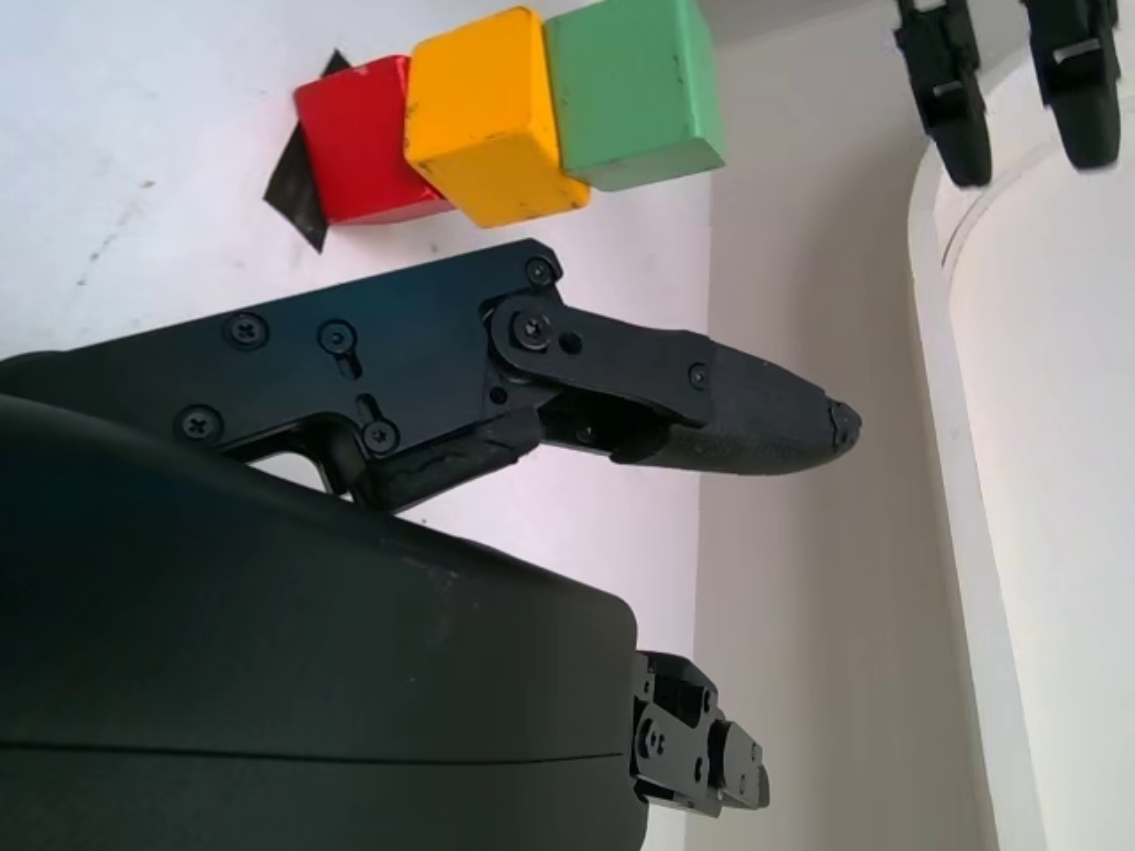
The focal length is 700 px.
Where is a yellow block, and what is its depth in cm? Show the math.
Pixel: (483, 140)
Edge pixels: (405, 148), (552, 106)
Size in the image = √((552 - 405)² + (148 - 106)²) = 153 px
Physical size ≈ 5.1 cm
Depth = focal length × physical size / size in the image = 700 × 5.1 / 153 = 23.3 cm
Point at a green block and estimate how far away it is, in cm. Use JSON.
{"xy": [628, 61], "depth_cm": 22.3}
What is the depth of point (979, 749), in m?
0.55
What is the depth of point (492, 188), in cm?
24.9
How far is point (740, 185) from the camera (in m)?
1.13
